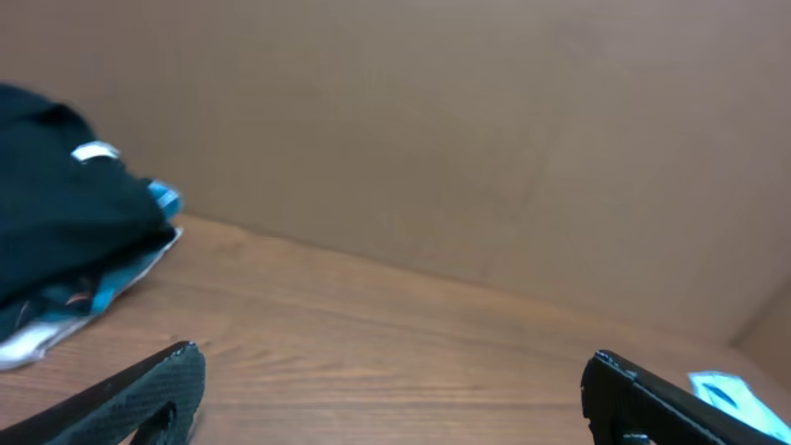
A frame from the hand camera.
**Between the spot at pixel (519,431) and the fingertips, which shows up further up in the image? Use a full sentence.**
In the image, the fingertips appear further up.

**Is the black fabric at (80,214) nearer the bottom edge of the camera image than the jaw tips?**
No.

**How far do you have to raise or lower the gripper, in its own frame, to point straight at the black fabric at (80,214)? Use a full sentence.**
The up/down move of the end effector in its own frame that lines it up with the black fabric at (80,214) is 7.2 centimeters down.

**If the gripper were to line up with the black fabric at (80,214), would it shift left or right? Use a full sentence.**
To grasp the black fabric at (80,214), the jaws have to slide left.

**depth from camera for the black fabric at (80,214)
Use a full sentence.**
The black fabric at (80,214) is at a depth of 34.3 centimeters.

